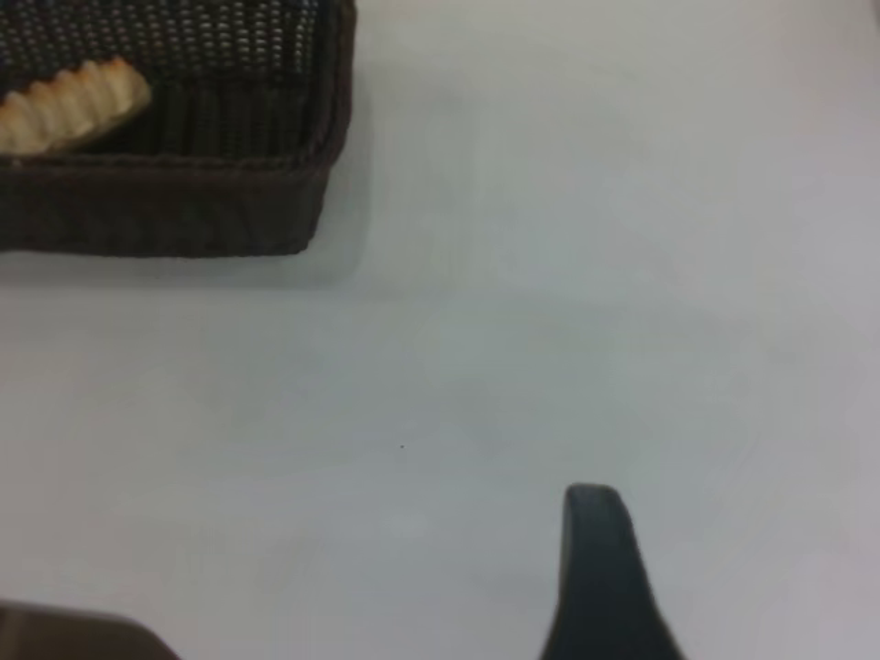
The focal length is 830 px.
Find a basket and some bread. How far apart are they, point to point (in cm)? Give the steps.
Basket: at (165, 206), depth ≈ 49.7 cm
Bread: at (69, 107), depth ≈ 55.3 cm
Offset in the image plane ≈ 10.9 cm
Depth offset = 55.3 - 49.7 = 5.6 cm
Straight-line distance = √(offset in the image plane² + depth offset²) = √(10.9² + 5.6²) = 12.3 cm
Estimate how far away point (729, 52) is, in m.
0.690
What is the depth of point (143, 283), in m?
0.553
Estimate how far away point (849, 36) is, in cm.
70.7
